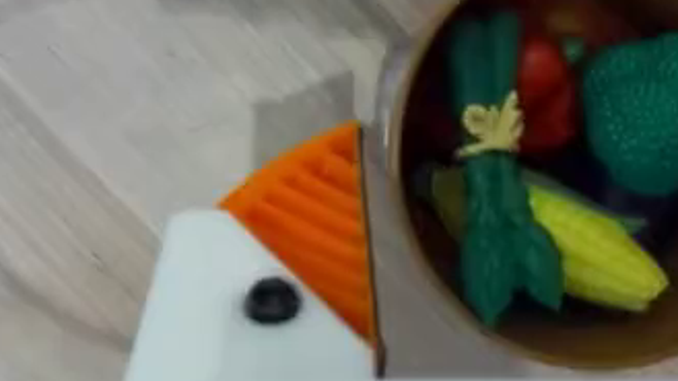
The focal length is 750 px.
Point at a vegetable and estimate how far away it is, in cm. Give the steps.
Pixel: (668, 101)
Endpoints: (671, 33), (671, 192)
Size in pixels = 192 - 33 = 159 px
True size ≈ 5.1 cm
Distance = focal length · true size / size in pixels = 750 · 5.1 / 159 = 24.1 cm
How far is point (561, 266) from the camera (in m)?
0.243
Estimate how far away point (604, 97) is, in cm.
24.3
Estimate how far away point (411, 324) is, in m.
0.332
